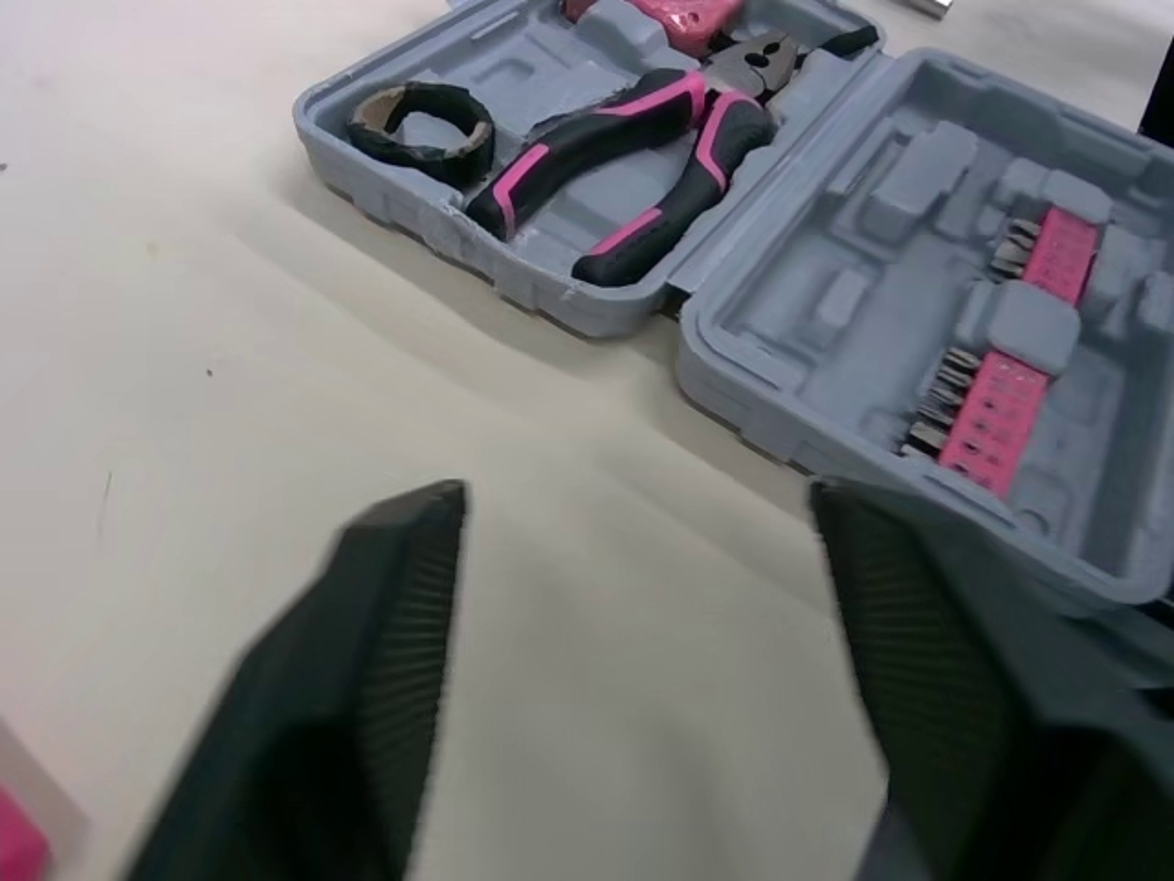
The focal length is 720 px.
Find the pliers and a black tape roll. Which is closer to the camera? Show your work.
Pliers: at (723, 96), depth: about 23.7 cm
Black tape roll: at (459, 166), depth: about 20.2 cm
Depths: 20.2 < 23.7
Answer: black tape roll
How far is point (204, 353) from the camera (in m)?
0.178
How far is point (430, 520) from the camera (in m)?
0.090
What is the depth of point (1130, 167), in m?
0.253
